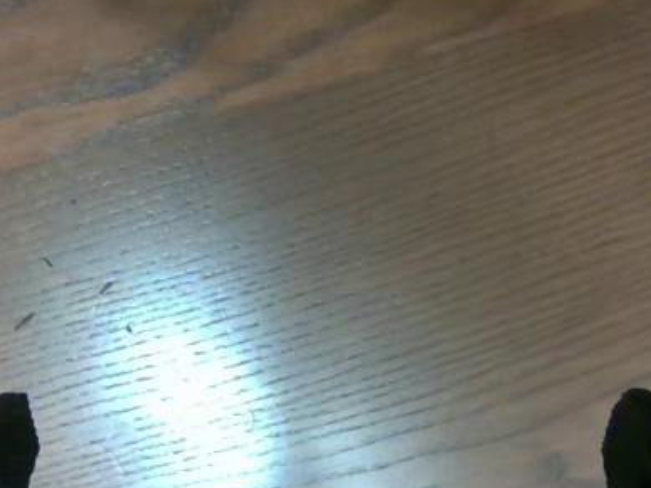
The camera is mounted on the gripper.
Q: If I'm looking through this camera, how far away is the spot at pixel column 288, row 364, in mm? Reply in plain English.
A: Estimated at 218 millimetres.
Q: Please tell me the depth of the spot at pixel column 322, row 140 as seen from the camera. Measure in mm. Reply in plain English.
A: Close to 192 millimetres.
Q: Camera-to-spot at pixel column 369, row 239 range, in mm? Reply in plain English.
A: It's roughly 206 millimetres from the lens.
Q: In this picture, how far from the camera is the spot at pixel column 439, row 169, in mm? Reply in plain English.
A: 201 millimetres.
Q: Give the depth of the spot at pixel column 34, row 478 relative to the camera. Measure in mm. Reply in plain English.
A: Roughly 221 millimetres.
